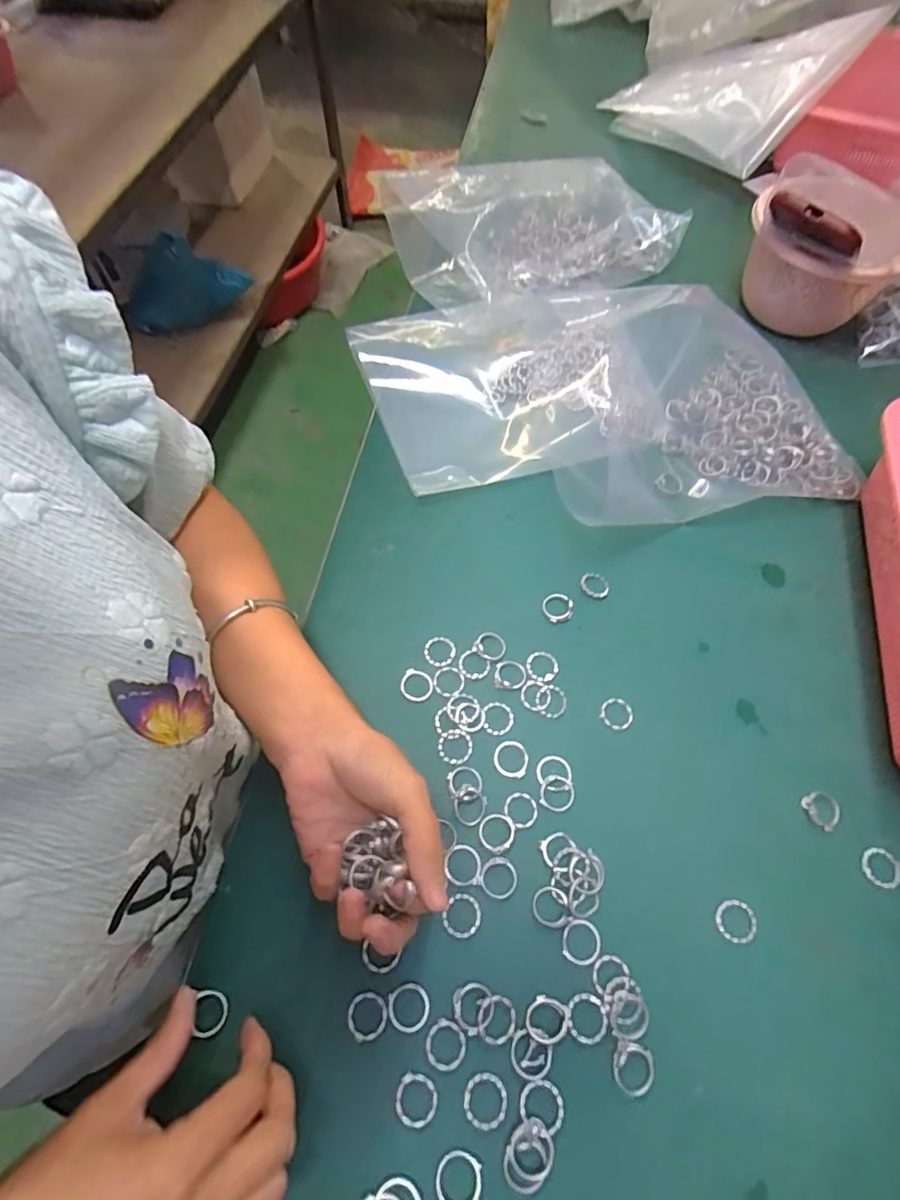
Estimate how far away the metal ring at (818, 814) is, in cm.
35.7
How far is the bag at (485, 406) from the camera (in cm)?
50.7
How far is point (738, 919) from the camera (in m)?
0.324
